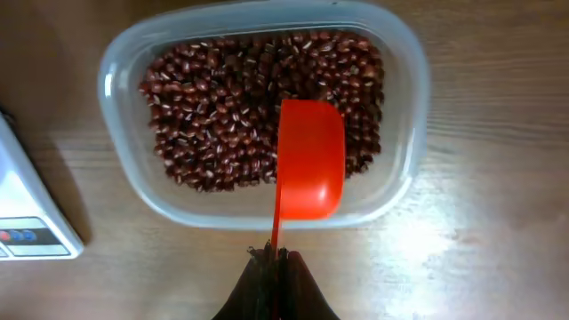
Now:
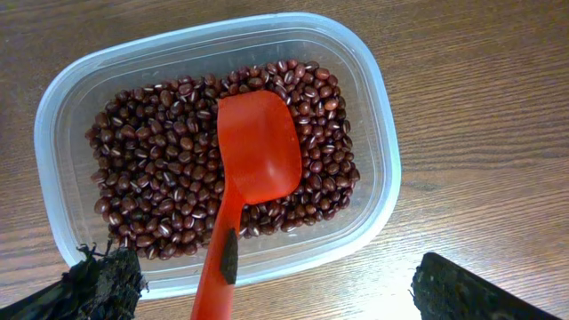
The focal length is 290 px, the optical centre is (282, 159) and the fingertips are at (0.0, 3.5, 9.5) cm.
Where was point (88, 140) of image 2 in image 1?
[140, 90]
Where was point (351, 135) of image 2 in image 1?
[383, 109]
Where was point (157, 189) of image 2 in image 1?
[202, 140]
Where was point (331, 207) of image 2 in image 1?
[350, 170]
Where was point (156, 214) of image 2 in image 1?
[202, 159]
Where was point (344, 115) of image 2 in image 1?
[380, 86]
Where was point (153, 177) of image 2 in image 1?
[198, 130]
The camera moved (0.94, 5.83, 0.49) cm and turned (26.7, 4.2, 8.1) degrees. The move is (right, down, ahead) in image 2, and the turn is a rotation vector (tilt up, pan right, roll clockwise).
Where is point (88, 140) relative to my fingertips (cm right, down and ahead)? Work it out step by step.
Match in image 1: (140, 90)
Lens distortion: small
Without the rotation = (140, 90) rotated by (-26.7, -4.2, -8.1) degrees = (111, 251)
Disparity in y = 251 - 140 = 111 px
Pixels from centre = 251 - 159 = 92 px
Depth = (focal length * move down - pixels from centre * move ahead) / disparity = (290 * 5.83 - 92 * 0.49) / 111 = (1690.7 - 45.08) / 111 = 1645.62 / 111 = 14.8 cm
Right of the camera = (x - centre x) * depth / focal length = (88 - 282) * 14.8 / 290 = -9.9 cm
Down from the camera = (y - centre y) * depth / focal length = (140 - 159) * 14.8 / 290 = -1.0 cm
From the fingertips = (right, down, depth) - fingertips = (-9.9, -1.0, 14.8) - (0.0, 3.5, 9.5) = (-9.9, -4.5, 5.3) cm
Between the fingers? no
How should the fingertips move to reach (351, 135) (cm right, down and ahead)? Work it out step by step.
Match in image 1: (383, 109)
Lens distortion: small
Without the rotation = (383, 109) rotated by (-26.7, -4.2, -8.1) degrees = (363, 234)
Disparity in y = 234 - 135 = 99 px
Pixels from centre = 234 - 159 = 75 px
Depth = (focal length * move down - pixels from centre * move ahead) / disparity = (290 * 5.83 - 75 * 0.49) / 99 = (1690.7 - 36.75) / 99 = 1653.95 / 99 = 16.7 cm
Right of the camera = (x - centre x) * depth / focal length = (351 - 282) * 16.7 / 290 = 4.0 cm
Down from the camera = (y - centre y) * depth / focal length = (135 - 159) * 16.7 / 290 = -1.4 cm
From the fingertips = (right, down, depth) - fingertips = (4.0, -1.4, 16.7) - (0.0, 3.5, 9.5) = (4.0, -4.9, 7.2) cm
Between the fingers? no
